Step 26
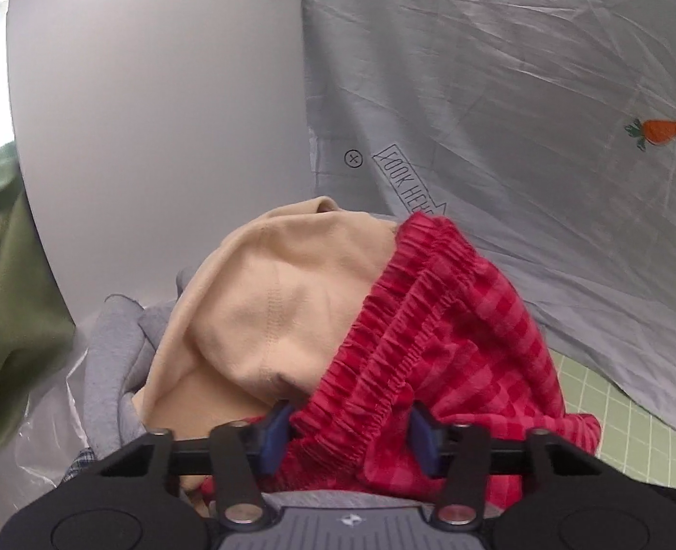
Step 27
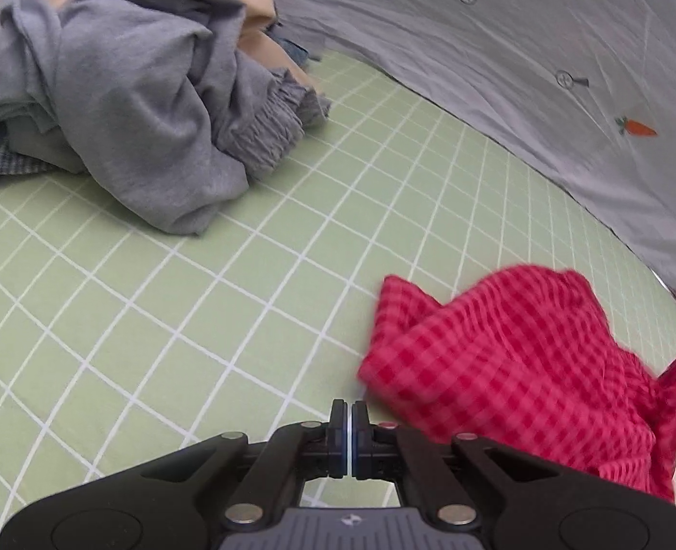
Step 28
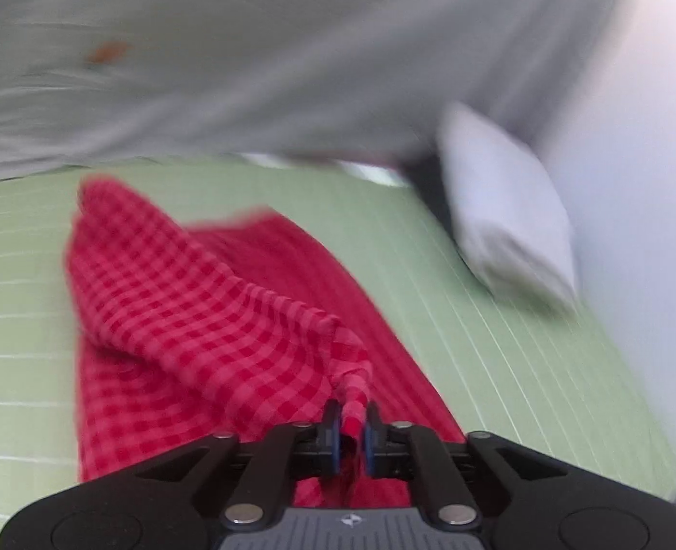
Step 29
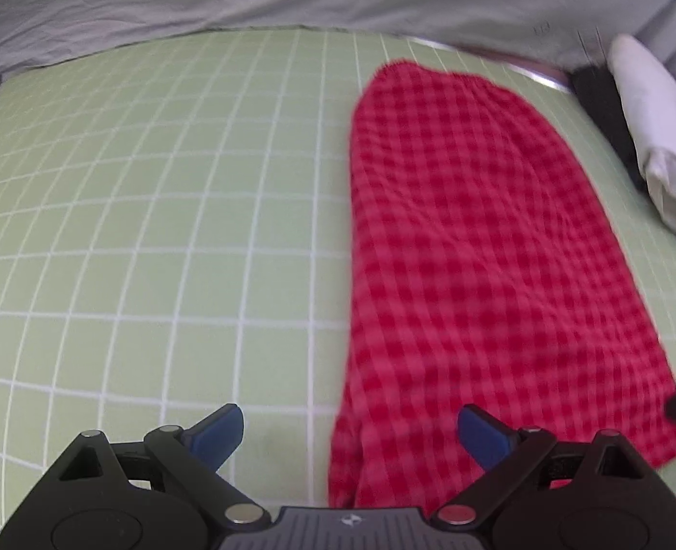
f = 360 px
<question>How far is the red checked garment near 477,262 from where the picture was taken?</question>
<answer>About 205 mm.</answer>
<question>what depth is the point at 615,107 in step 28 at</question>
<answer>About 487 mm.</answer>
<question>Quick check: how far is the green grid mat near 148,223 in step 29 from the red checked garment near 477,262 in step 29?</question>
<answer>About 211 mm.</answer>
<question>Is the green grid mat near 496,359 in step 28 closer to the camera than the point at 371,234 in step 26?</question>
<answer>No.</answer>
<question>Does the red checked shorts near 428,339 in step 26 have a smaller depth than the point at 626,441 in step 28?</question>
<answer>Yes.</answer>
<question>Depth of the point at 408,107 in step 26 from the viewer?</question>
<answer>About 439 mm.</answer>
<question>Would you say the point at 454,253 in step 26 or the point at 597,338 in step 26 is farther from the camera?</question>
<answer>The point at 597,338 in step 26.</answer>
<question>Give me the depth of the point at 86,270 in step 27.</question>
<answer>About 196 mm.</answer>
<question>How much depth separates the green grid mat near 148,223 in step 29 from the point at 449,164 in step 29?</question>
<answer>About 41 mm.</answer>
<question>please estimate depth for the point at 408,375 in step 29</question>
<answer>About 165 mm.</answer>
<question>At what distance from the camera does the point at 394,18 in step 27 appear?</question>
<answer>About 464 mm.</answer>
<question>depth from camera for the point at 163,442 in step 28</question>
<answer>About 195 mm.</answer>
